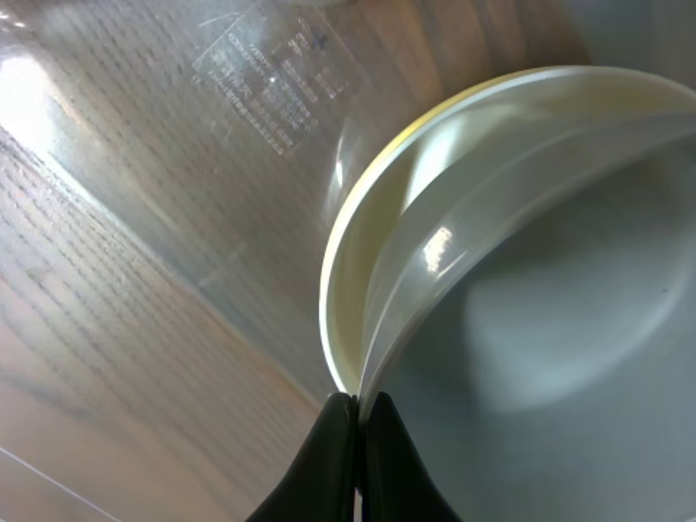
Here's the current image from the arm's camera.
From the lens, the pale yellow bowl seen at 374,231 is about 16.8 cm away.
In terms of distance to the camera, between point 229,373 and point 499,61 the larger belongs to point 229,373.
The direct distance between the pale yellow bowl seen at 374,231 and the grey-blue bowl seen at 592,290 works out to 7.4 cm.
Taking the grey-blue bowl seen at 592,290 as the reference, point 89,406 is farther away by 4.9 cm.
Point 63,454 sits 20.7 cm from the camera.
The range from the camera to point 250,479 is 22.2 cm.
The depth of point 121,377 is 19.3 cm.
